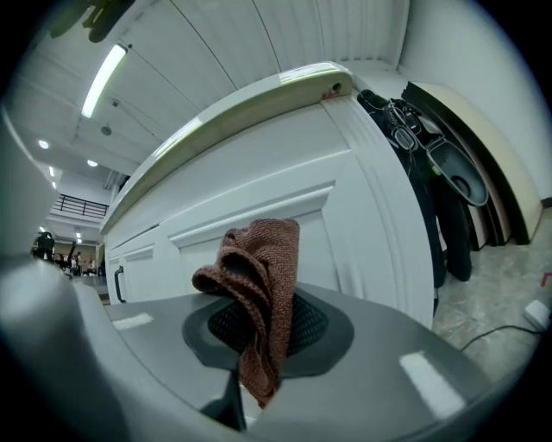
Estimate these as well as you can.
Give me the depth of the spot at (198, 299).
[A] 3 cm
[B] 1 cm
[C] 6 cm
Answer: C
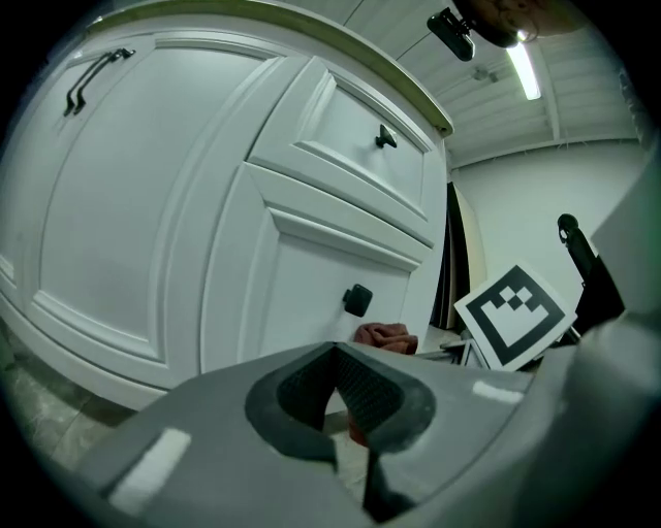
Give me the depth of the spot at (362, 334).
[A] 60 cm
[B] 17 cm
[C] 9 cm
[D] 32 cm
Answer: B
